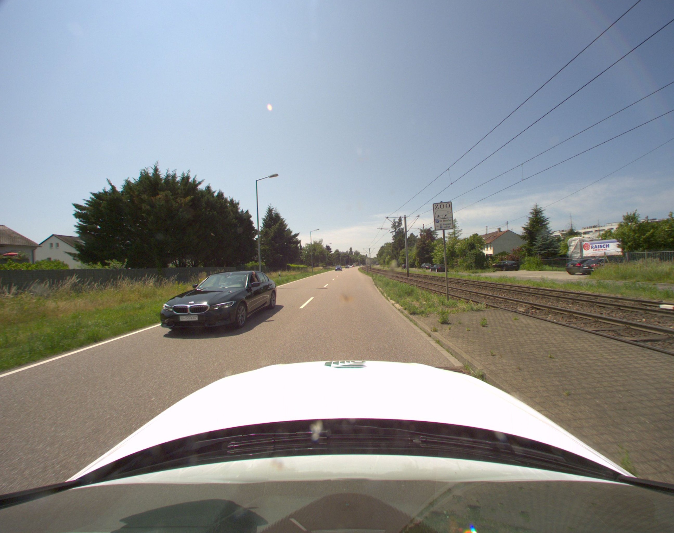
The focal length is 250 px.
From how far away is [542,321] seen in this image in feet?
20.8

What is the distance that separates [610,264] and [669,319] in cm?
1670

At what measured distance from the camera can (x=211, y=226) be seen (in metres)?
25.1

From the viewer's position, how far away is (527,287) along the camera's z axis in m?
13.9

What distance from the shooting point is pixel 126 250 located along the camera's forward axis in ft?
74.9

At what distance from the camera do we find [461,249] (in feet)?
129

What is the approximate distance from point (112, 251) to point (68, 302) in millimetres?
16394

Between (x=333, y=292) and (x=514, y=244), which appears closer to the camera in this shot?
(x=333, y=292)

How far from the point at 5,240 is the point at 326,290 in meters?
48.0

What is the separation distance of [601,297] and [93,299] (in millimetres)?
20008

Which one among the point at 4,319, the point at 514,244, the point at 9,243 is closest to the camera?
the point at 4,319

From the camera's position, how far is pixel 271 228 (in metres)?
59.3

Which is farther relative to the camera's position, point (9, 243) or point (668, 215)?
point (9, 243)

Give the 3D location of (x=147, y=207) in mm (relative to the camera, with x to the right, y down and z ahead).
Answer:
(-15946, -4635, 20689)

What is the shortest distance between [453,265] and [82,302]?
1740 inches

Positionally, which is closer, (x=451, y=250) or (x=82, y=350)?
(x=82, y=350)

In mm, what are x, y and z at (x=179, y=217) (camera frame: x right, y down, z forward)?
(-13884, -3993, 21559)

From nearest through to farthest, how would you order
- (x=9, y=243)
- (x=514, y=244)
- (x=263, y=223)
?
(x=9, y=243)
(x=263, y=223)
(x=514, y=244)

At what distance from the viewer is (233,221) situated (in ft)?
110

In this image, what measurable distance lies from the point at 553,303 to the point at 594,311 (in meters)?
1.64

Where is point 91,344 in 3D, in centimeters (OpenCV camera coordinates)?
(-537, 168, 540)

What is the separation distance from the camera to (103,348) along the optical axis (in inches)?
205

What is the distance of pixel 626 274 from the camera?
54.2 feet
